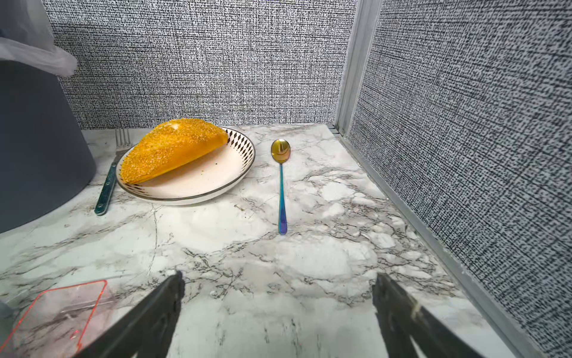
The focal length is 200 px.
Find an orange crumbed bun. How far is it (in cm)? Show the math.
Pixel: (181, 139)
Endpoints: (160, 124), (179, 166)
Size in the image = sqrt((179 - 160)^2 + (166 - 124)^2) = 46 px
True size: about 7.0 cm
Depth = focal length * true size / size in the image = 200 * 7.0 / 46 = 30.4 cm
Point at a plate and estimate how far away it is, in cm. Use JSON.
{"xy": [207, 177], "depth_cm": 33.4}
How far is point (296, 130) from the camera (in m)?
0.509
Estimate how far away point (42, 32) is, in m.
0.229
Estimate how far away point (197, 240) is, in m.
0.248
